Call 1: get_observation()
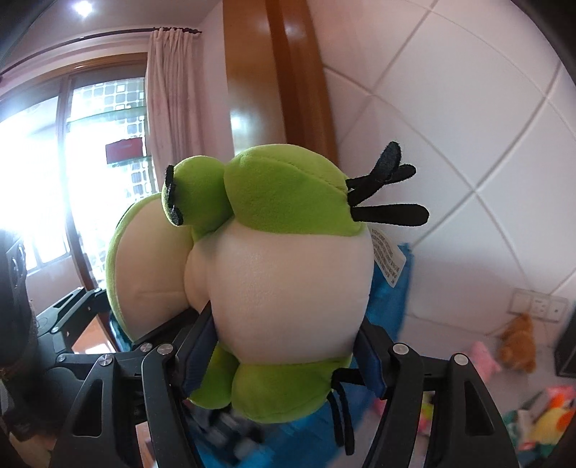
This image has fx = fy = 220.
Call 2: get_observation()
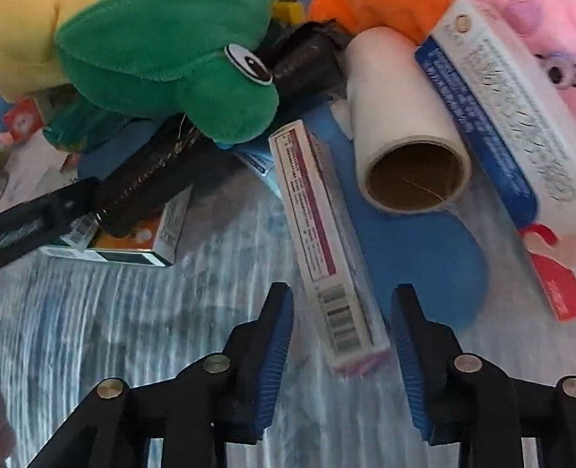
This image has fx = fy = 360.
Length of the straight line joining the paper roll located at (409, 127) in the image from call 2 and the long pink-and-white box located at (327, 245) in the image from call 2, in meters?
Looks like 0.054 m.
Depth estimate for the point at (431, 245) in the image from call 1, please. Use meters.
That's 0.560 m.
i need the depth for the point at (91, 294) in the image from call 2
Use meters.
Maybe 0.214 m.
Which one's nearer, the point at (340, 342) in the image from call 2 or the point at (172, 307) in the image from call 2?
The point at (340, 342) in the image from call 2 is nearer.
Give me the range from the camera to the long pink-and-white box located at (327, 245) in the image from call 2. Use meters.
Around 0.134 m.
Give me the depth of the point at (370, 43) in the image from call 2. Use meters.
It's 0.165 m away.
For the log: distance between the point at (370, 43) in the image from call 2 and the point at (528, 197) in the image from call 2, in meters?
Looks like 0.111 m.
